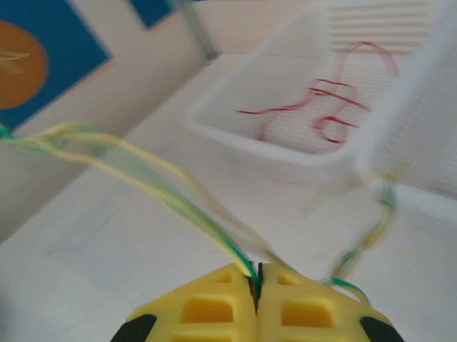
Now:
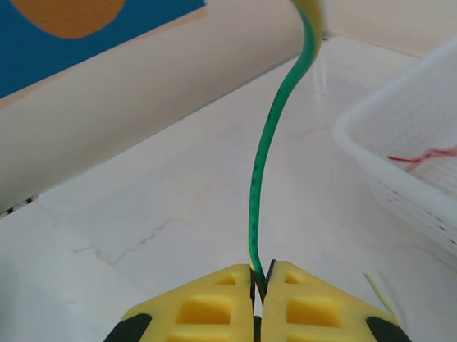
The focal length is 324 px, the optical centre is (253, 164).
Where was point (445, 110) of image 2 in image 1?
[274, 88]
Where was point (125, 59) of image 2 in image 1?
[59, 113]
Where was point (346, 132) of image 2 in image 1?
[194, 117]
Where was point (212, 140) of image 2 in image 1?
[137, 154]
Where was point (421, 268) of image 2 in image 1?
[265, 188]
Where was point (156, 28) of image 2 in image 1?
[77, 84]
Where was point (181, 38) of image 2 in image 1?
[100, 86]
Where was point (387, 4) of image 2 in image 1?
[245, 23]
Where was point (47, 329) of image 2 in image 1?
[38, 305]
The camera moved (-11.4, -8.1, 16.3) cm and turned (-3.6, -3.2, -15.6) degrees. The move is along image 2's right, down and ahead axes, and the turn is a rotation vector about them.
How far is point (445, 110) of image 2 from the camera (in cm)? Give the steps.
In image 1: (274, 88)
Lens distortion: small
With the camera's turn undone = (274, 88) rotated by (3.6, 3.2, 15.6) degrees = (316, 77)
Parallax in x = 316 - 445 = -129 px
Pixels from centre = 316 - 253 = 63 px
Depth = (focal length * move right - pixels from centre * move ahead) / parallax = (324 * (-11.4) - 63 * 16.3) / (-129) = (-3693.6 - 1026.9) / (-129) = -4720.5 / (-129) = 36.6 cm
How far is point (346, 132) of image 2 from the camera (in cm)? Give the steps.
In image 1: (194, 117)
Lens distortion: small
With the camera's turn undone = (194, 117) rotated by (3.6, 3.2, 15.6) degrees = (229, 85)
Parallax in x = 229 - 346 = -117 px
Pixels from centre = 229 - 253 = -24 px
Depth = (focal length * move right - pixels from centre * move ahead) / parallax = (324 * (-11.4) - (-24) * 16.3) / (-117) = (-3693.6 - (-391.2)) / (-117) = -3302.4 / (-117) = 28.2 cm
